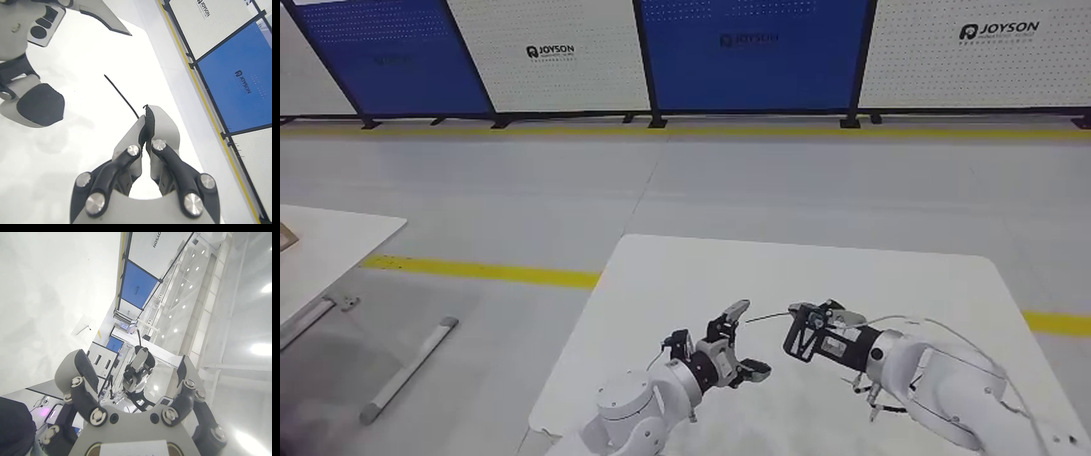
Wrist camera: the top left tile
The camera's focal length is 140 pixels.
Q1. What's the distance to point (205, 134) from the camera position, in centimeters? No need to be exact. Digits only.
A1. 185

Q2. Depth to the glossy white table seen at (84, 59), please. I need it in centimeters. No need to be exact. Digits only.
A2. 38

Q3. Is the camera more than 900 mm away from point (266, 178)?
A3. Yes.

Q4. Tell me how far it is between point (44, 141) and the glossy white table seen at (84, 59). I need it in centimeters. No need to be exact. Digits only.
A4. 24

